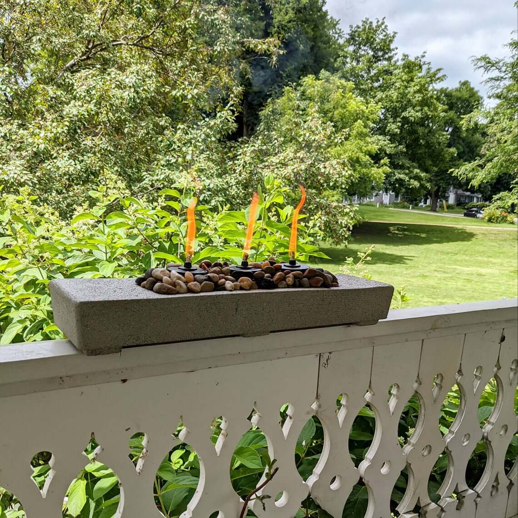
For this image, determine the depth of the metal wick holder at (x=187, y=269). I need it in m. Answer in JSON. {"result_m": 1.41}
Distance of the rectangular concrete slab at (x=204, y=311) from the lens? I need it in m. Answer in JSON. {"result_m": 1.33}
Depth reading at pixel (x=181, y=320)? I need it in m. Answer in JSON. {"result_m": 1.32}
distance camera pixel (x=93, y=346)
I need it in m. Answer in JSON. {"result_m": 1.27}
Could you estimate how far pixel (x=122, y=432) is from the camera? I need it in m. Answer in JSON. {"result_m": 1.34}
Is pixel (x=35, y=376) out past 0.7 m from the camera? Answer in JSON. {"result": true}
